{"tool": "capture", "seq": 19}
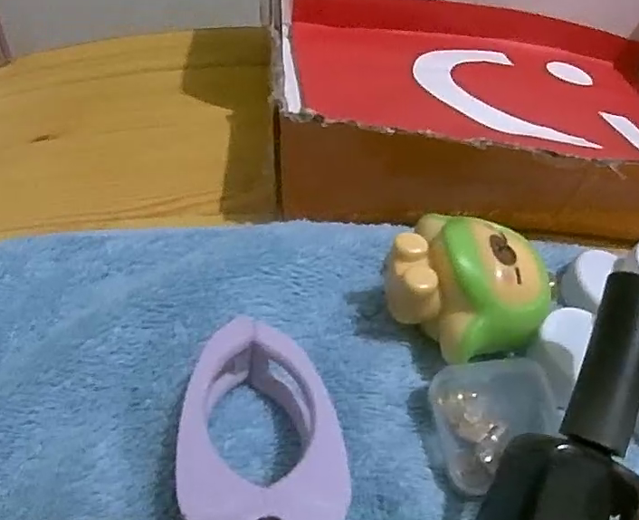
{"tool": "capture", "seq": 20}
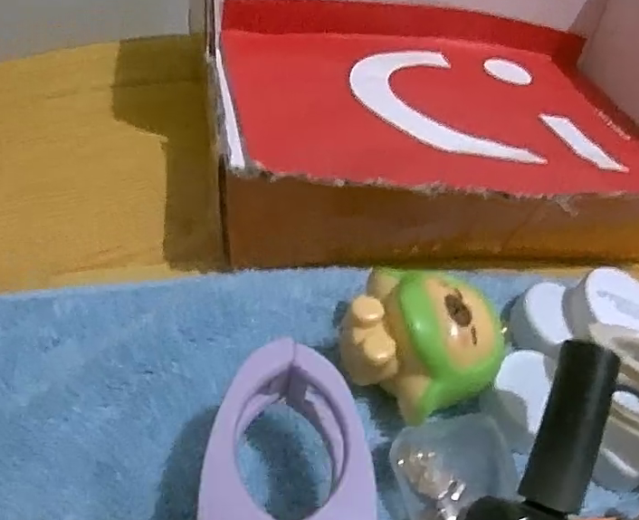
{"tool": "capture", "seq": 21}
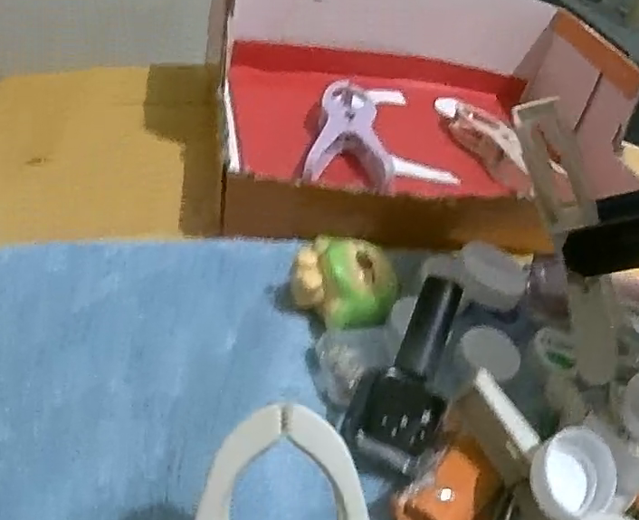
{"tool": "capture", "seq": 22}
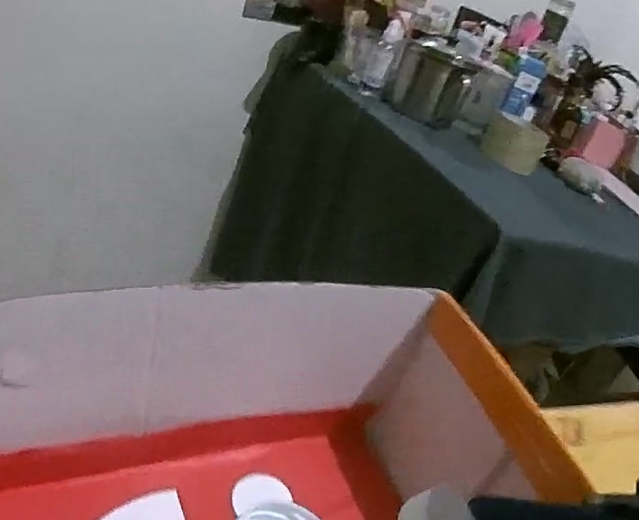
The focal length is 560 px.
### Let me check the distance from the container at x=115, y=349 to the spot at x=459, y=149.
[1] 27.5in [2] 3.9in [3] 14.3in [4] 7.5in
[1] 27.5in

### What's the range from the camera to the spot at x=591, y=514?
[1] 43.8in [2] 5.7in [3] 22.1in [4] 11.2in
[2] 5.7in

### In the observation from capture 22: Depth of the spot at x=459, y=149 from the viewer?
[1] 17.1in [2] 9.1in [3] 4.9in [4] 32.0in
[4] 32.0in

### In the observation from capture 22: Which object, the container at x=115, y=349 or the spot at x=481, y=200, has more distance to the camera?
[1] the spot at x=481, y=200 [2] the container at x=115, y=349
[1] the spot at x=481, y=200

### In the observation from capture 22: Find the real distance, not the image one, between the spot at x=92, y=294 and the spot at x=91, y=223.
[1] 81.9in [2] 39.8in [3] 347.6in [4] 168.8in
[2] 39.8in

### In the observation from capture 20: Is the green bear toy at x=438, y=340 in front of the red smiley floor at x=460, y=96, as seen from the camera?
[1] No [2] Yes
[2] Yes

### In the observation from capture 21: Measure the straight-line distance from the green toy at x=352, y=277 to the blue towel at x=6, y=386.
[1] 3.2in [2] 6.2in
[2] 6.2in

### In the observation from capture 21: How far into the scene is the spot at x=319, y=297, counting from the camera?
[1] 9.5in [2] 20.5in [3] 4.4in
[1] 9.5in

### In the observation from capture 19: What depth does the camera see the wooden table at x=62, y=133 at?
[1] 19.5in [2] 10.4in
[2] 10.4in

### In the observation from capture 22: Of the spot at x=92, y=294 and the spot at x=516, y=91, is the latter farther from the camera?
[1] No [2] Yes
[2] Yes

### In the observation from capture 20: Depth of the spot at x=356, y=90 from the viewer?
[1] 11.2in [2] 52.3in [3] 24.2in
[1] 11.2in

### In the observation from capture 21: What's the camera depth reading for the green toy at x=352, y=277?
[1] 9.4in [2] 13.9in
[1] 9.4in

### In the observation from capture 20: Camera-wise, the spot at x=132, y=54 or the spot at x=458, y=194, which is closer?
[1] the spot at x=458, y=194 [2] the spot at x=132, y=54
[1] the spot at x=458, y=194

